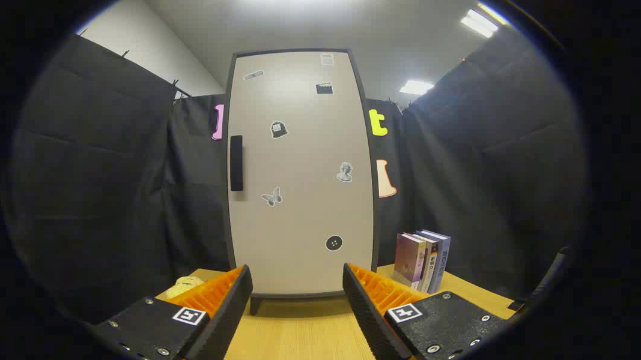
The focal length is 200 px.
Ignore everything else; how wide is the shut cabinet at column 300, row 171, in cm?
36.0
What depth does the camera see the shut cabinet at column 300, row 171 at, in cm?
43.5
